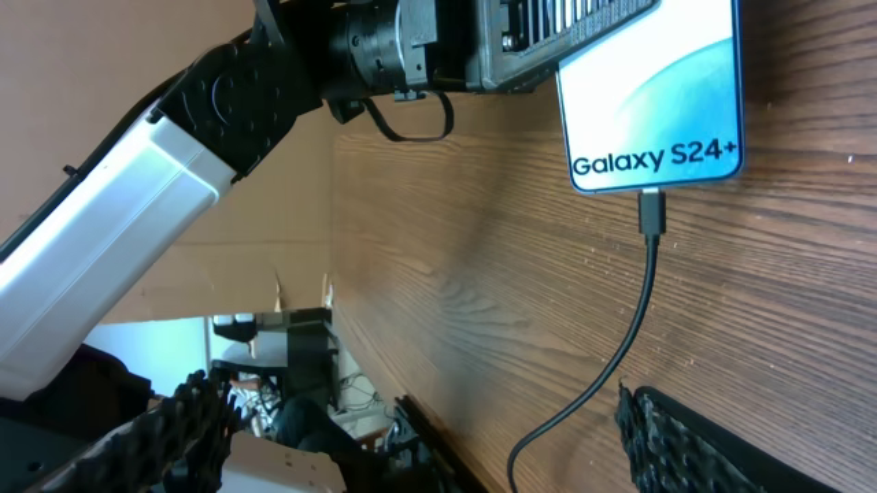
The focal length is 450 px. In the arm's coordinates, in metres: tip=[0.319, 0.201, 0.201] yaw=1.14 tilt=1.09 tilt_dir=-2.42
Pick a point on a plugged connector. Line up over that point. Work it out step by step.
Plugged connector: pixel (654, 211)
Going straight down, the gripper lands at: (843, 310)
Error right in the image ≈ -0.053 m
Error up in the image ≈ 0.044 m
Image right, in the arm's axes = (cos(yaw), sin(yaw)) = (cos(1.14), sin(1.14)) = (0.418, 0.909)
Image up, in the arm's axes = (-sin(yaw), cos(yaw)) = (-0.909, 0.418)
Move = error right × image right + error up × image up = -0.053 × (0.418, 0.909) + 0.044 × (-0.909, 0.418) = (-0.062, -0.030) m
Goal = tip + move = (0.319, 0.201) + (-0.062, -0.030) = (0.257, 0.171) m
Length of the move = √((-0.062)² + (-0.030)²) = 0.069 m
Lined up before the move (within 0.02 m)? 0.069 ≥ 0.02, so no
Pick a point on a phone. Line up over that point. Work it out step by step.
Phone: pixel (651, 88)
Going straight down, the gripper lands at: (843, 310)
Error right in the image ≈ -0.046 m
Error up in the image ≈ 0.099 m
Image right, in the arm's axes = (cos(yaw), sin(yaw)) = (cos(1.14), sin(1.14)) = (0.418, 0.909)
Image up, in the arm's axes = (-sin(yaw), cos(yaw)) = (-0.909, 0.418)
Move = error right × image right + error up × image up = -0.046 × (0.418, 0.909) + 0.099 × (-0.909, 0.418) = (-0.109, 0.000) m
Goal = tip + move = (0.319, 0.201) + (-0.109, 0.000) = (0.210, 0.201) m
Length of the move = √((-0.109)² + 0.000²) = 0.109 m
Lined up before the move (within 0.02 m)? 0.109 ≥ 0.02, so no
